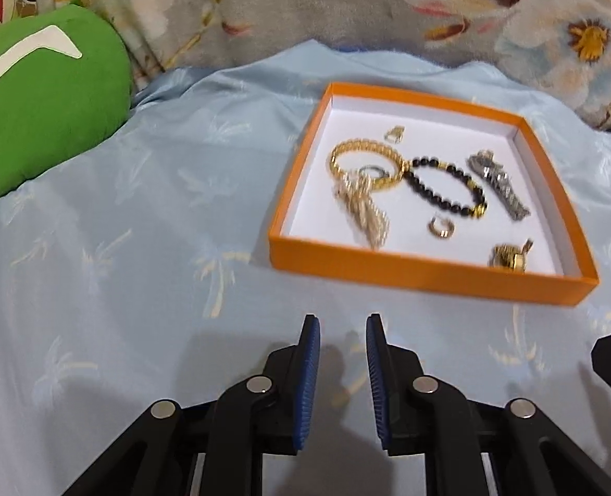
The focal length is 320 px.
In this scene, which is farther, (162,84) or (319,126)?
(162,84)

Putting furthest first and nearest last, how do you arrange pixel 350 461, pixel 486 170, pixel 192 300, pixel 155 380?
pixel 486 170 > pixel 192 300 > pixel 155 380 > pixel 350 461

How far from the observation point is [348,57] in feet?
1.035

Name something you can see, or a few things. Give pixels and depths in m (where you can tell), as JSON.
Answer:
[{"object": "orange box lid", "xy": [426, 278], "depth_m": 0.165}, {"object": "silver watch", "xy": [501, 183], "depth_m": 0.224}, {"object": "green plush cushion", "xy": [25, 105]}, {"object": "black bead bracelet", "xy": [447, 189]}, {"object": "gold ring", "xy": [440, 228]}, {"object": "gold chain bracelet", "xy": [366, 163]}]

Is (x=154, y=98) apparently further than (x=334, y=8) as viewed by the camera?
Yes

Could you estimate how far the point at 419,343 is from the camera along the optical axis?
15.2 centimetres

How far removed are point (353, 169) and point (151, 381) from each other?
19.6cm

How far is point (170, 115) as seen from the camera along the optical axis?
0.313 metres

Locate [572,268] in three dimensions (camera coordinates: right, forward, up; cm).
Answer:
(18.4, 16.6, -1.6)

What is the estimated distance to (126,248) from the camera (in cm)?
19.4

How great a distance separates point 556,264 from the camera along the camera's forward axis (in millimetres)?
181

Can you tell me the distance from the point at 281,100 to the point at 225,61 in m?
0.133

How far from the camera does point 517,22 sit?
9.69 inches

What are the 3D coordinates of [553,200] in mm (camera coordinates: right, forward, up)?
(199, 200, 38)

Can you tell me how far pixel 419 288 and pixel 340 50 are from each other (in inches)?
12.38

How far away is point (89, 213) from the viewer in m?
0.217

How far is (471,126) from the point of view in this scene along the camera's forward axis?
28.1 cm

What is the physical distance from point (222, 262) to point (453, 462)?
165 millimetres
